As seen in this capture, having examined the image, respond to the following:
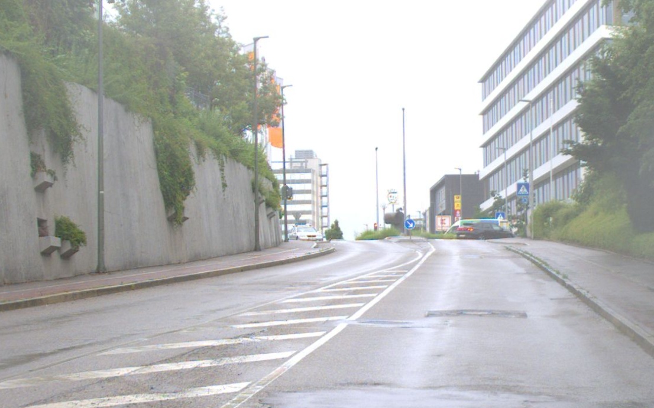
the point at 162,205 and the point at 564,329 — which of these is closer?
the point at 564,329

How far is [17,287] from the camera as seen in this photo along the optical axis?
36.1m

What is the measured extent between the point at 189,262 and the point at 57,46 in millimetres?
7066

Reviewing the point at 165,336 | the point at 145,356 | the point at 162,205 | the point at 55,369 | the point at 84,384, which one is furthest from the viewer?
the point at 162,205

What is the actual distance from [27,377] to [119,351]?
152 inches

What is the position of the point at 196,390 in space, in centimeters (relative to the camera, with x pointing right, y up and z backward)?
(-110, -156, -1707)

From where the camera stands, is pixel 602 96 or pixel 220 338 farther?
pixel 602 96

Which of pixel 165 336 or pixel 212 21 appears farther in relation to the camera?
pixel 212 21

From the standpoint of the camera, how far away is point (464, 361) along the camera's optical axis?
807 inches

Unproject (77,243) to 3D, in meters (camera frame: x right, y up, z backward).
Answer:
(-5.53, -0.88, -45.06)

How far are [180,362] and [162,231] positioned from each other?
3428 cm

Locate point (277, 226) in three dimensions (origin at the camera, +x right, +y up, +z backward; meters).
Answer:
(-1.89, -0.85, -76.82)

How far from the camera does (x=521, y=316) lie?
2899 cm

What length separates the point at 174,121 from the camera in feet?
188

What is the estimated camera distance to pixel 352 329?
25.9 m

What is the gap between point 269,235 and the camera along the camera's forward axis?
254ft

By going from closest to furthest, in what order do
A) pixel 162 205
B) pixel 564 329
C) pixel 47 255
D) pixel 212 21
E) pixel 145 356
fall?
1. pixel 145 356
2. pixel 564 329
3. pixel 47 255
4. pixel 162 205
5. pixel 212 21

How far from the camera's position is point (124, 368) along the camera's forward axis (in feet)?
63.0

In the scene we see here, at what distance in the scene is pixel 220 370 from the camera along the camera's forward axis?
1913 cm

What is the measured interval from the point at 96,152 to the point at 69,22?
455 centimetres

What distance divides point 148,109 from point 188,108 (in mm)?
4883

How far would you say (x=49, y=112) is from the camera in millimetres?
44036

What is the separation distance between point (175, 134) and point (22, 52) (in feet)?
48.0
